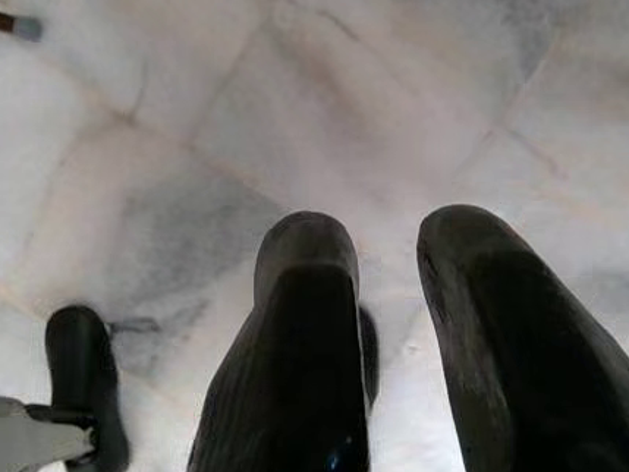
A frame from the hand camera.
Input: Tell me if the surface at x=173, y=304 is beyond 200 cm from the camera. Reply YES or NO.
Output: NO.
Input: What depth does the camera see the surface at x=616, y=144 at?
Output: About 64.0 cm.
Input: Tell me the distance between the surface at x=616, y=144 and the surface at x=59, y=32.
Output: About 64.1 cm.
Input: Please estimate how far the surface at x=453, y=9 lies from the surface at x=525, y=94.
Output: About 12.3 cm.
